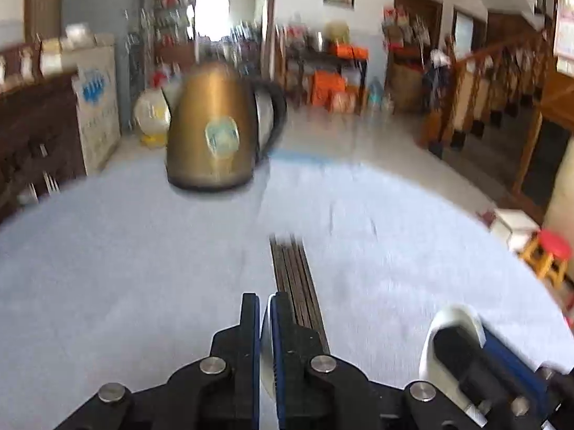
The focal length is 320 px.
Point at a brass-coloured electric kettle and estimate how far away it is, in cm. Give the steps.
Pixel: (216, 133)
Endpoints: (221, 190), (232, 68)
Span in the image = √((232 − 221)² + (190 − 68)²) = 122 px
Physical span ≈ 19.5 cm
Distance = focal length × physical span ÷ span in the image = 320 × 19.5 ÷ 122 = 51.1 cm
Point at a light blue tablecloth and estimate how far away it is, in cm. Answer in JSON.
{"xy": [103, 279], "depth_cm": 33.1}
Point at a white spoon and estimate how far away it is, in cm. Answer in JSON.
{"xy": [452, 321], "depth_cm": 12.1}
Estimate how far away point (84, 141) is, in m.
1.64
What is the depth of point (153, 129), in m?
2.36
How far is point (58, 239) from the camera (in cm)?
38.2
